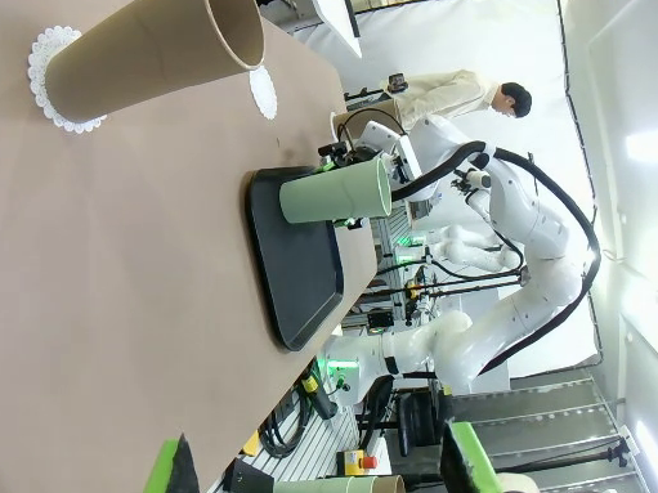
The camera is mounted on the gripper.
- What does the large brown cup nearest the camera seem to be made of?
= Paper or cardboard
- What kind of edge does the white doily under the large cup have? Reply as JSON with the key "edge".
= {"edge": "scalloped"}
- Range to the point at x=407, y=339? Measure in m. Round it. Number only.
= 1.1
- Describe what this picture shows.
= In a sideways view of a workspace, a white robot arm reaches over a table toward a light green cup on a black tray, with a brown cup nearby and a person in the background.
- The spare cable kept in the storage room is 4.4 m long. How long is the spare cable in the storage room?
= 4.4 m
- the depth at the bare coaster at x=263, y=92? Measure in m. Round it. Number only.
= 0.7
